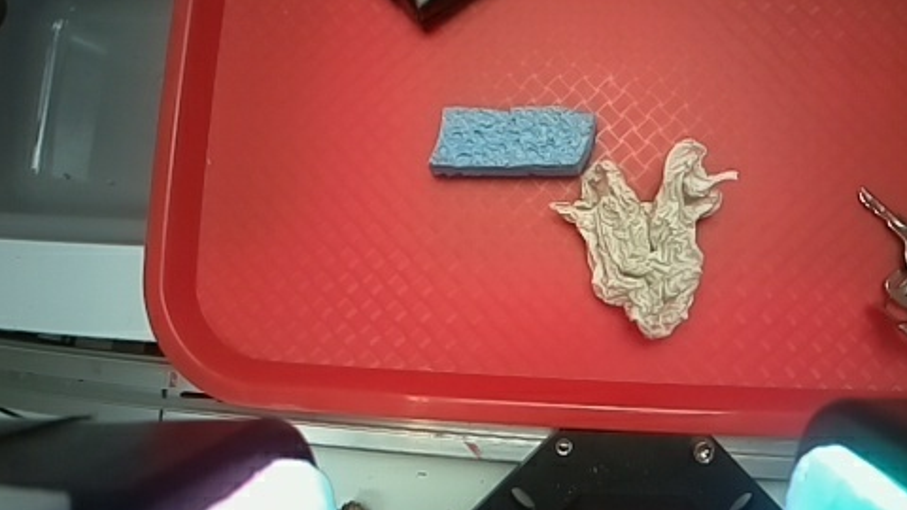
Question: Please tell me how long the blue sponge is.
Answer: 6.9 centimetres

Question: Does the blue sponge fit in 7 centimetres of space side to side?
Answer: yes

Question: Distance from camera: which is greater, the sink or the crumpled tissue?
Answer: the sink

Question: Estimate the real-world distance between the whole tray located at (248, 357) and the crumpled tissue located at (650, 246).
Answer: 18.9 centimetres

